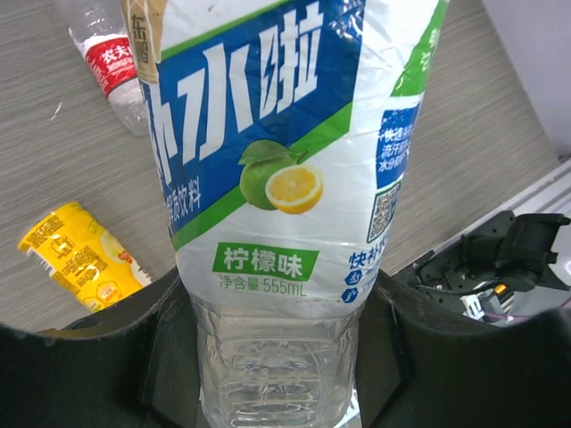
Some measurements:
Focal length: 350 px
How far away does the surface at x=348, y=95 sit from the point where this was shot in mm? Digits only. 61
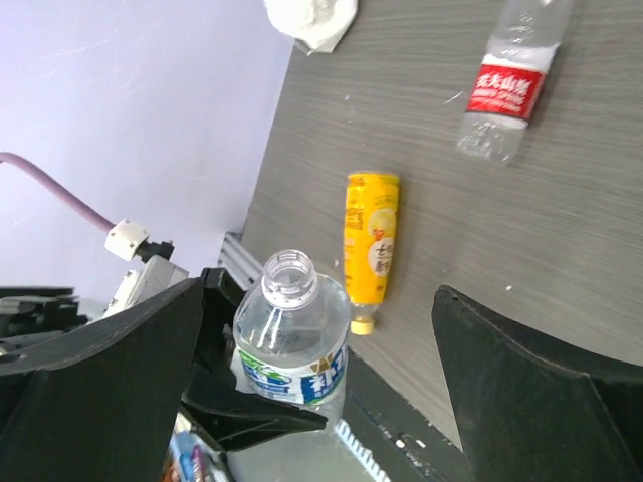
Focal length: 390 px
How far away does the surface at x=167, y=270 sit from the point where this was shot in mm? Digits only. 229
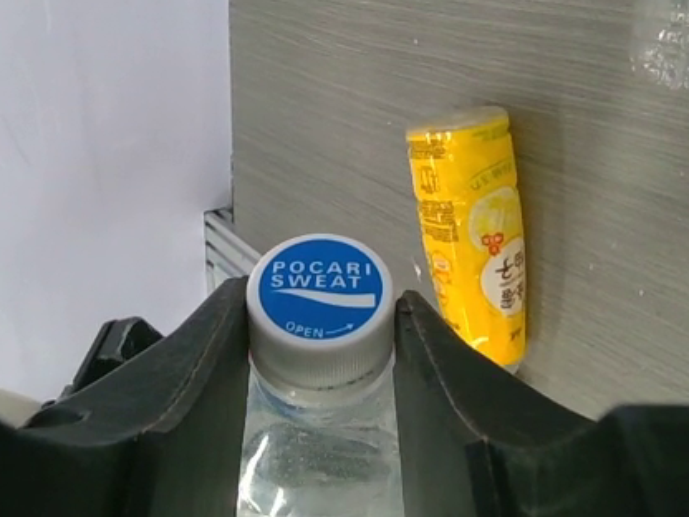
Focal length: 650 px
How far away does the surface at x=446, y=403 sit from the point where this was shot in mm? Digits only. 82
